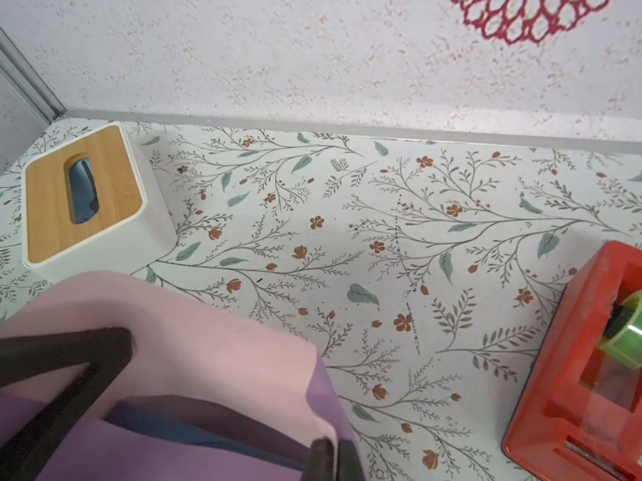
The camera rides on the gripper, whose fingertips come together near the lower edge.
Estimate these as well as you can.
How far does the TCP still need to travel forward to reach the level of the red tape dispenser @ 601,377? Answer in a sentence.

Depth-wise, along the approach, the red tape dispenser @ 601,377 lies in front of the fingers by 8.6 cm.

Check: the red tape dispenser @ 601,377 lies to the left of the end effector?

no

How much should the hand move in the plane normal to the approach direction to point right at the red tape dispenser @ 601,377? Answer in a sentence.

The alignment correction needed for the red tape dispenser @ 601,377 in the gripper's frame is 15.6 cm to the right and 5.0 cm down.

